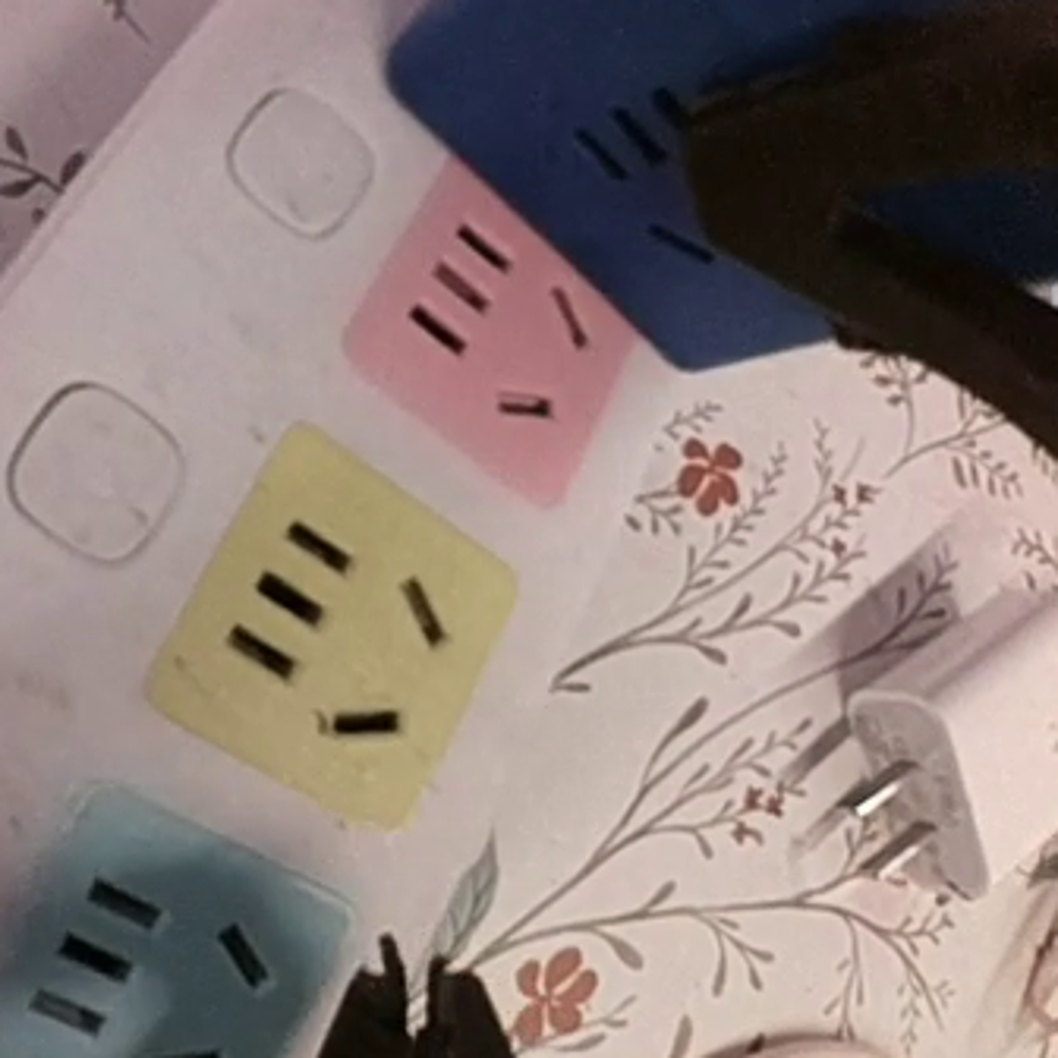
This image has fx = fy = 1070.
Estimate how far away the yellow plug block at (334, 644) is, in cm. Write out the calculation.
Actual size ≈ 3.3 cm
Edge pixels: (264, 770), (416, 501)
Apparent size = √((416 − 264)² + (770 − 501)²) = 309 px
Distance from the camera = focal length × actual size ÷ apparent size = 1070 × 3.3 ÷ 309 = 11.4 cm
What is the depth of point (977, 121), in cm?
7.0
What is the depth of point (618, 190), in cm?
11.5
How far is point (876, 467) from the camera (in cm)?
19.3
